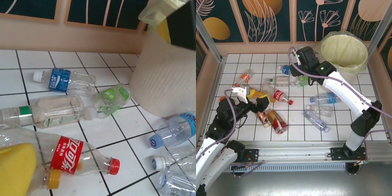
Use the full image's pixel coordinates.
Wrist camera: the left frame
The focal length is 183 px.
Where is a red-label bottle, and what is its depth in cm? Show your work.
Position in the image: (73, 156)
Endpoints: (54, 151), (79, 158)
Size in the image = sqrt((79 - 54)**2 + (158 - 151)**2) = 26 px
Actual size ~ 4.5 cm
Depth = focal length * actual size / size in the image = 183 * 4.5 / 26 = 31.7 cm
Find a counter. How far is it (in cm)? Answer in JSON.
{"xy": [128, 124], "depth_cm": 50.9}
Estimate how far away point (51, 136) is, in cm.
39.9
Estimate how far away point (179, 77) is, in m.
0.48
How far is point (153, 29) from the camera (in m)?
0.49
